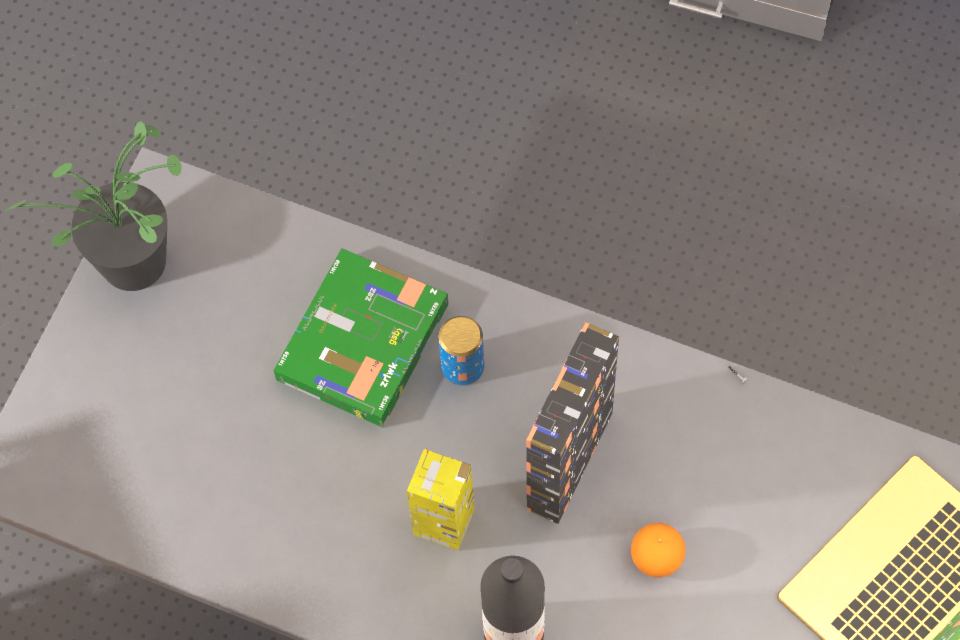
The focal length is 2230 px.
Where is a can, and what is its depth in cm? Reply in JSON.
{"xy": [461, 350], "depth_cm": 331.0}
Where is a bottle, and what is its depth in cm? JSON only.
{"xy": [513, 600], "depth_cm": 300.8}
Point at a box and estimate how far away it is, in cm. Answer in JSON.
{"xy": [571, 422], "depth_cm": 307.1}
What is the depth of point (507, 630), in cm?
308.9
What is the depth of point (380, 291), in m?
3.440
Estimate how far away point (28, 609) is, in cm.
397.3
